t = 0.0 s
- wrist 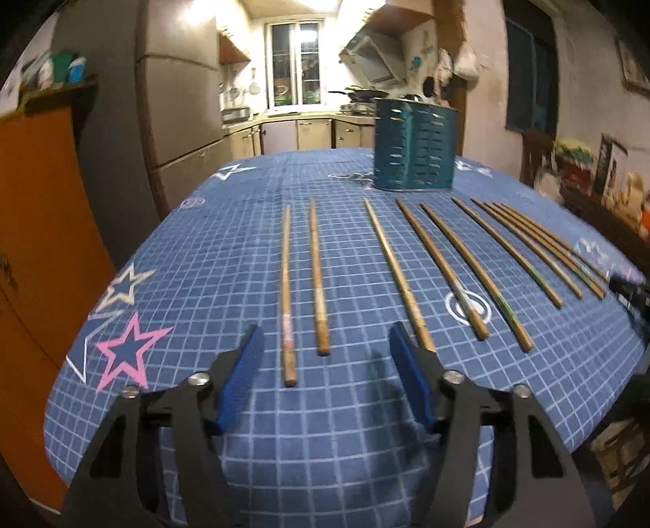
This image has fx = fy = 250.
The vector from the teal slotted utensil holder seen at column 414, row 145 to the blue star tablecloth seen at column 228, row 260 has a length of 293 millimeters.
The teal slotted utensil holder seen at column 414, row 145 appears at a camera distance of 318 millimeters.
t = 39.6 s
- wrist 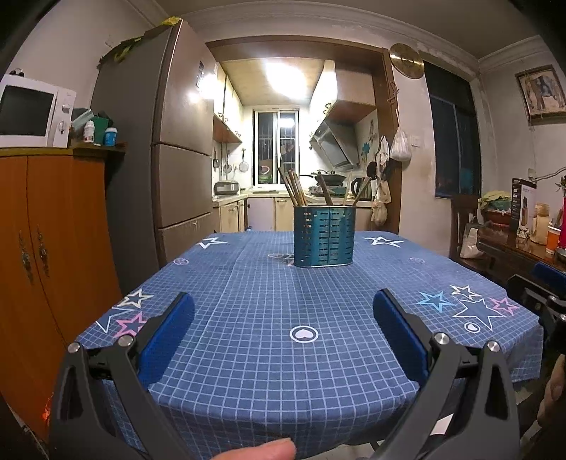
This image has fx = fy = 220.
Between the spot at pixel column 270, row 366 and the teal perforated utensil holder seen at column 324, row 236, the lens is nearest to the spot at pixel column 270, row 366.
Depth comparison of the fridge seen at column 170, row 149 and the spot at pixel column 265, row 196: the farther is the spot at pixel column 265, row 196.
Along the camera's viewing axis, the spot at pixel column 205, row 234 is 1187 millimeters out.
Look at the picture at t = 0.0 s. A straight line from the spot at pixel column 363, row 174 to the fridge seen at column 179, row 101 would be 660 millimeters long.
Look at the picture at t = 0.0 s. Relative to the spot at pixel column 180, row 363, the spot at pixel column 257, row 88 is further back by 2458 millimeters.
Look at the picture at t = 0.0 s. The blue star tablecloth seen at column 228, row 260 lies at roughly 218 millimeters from the camera.
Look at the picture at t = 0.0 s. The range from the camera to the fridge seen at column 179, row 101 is 571 millimeters.
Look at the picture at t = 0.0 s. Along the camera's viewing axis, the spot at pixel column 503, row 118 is 1112 millimeters out.
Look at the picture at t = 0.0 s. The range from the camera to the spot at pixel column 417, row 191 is 356 millimeters.
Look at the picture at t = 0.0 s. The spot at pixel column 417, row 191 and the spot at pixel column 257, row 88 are 3267 millimeters apart.
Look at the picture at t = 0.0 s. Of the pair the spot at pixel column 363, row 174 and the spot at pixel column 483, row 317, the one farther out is the spot at pixel column 363, row 174.
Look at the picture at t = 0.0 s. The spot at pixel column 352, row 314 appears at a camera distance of 160 millimeters.
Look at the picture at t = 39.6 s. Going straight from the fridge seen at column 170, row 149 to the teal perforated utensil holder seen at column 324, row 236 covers 746 millimeters.
